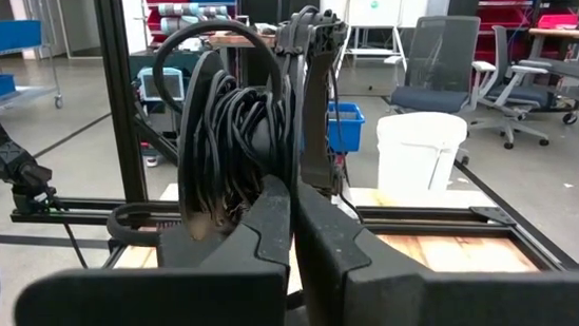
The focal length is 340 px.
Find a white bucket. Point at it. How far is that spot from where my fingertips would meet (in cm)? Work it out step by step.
Where the fingertips would meet: at (292, 195), depth ≈ 10.9 cm
White bucket: at (420, 136), depth ≈ 164.6 cm
Forward = object depth − fingertip depth = 164.6 − 10.9 = 153.7 cm
Right of the fingertips ≈ 77.1 cm
Down from the fingertips ≈ -2.3 cm
Distance = √(forward² + right² + down²) = √(153.7² + 77.1² + (-2.3)²) = 172.0 cm
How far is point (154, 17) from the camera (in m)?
3.604
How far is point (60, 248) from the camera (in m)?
1.819
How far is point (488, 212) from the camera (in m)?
0.685
